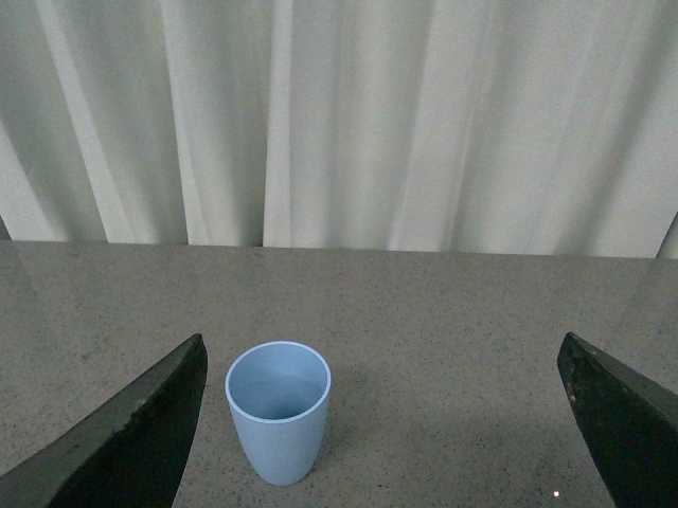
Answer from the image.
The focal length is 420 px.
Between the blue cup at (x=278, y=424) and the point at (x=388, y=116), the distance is 461 millimetres.
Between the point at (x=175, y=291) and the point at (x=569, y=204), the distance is 606 millimetres.
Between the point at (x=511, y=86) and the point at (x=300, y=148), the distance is 296 millimetres.
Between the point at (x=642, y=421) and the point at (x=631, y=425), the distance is 3 millimetres.
